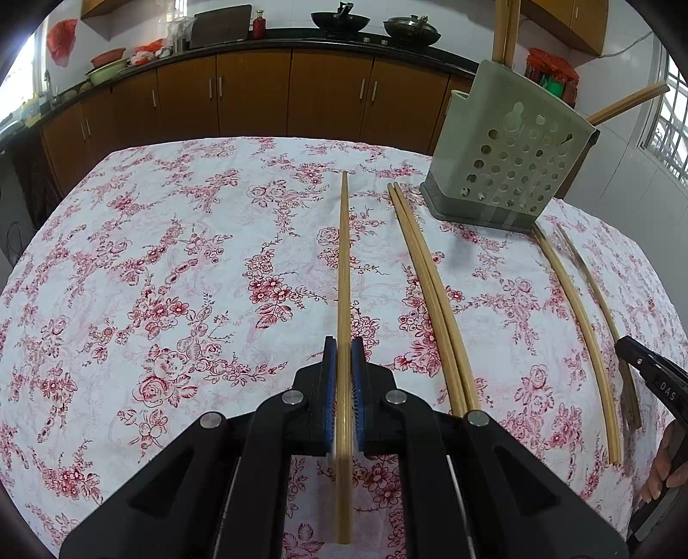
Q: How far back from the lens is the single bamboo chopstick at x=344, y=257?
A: 16.8 cm
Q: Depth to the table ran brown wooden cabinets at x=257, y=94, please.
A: 102.2 cm
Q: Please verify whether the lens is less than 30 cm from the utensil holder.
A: yes
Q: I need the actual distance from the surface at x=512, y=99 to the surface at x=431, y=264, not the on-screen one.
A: 13.8 cm
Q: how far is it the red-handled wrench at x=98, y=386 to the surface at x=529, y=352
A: red-handled wrench not visible
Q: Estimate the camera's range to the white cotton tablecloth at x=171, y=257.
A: 15.3 cm
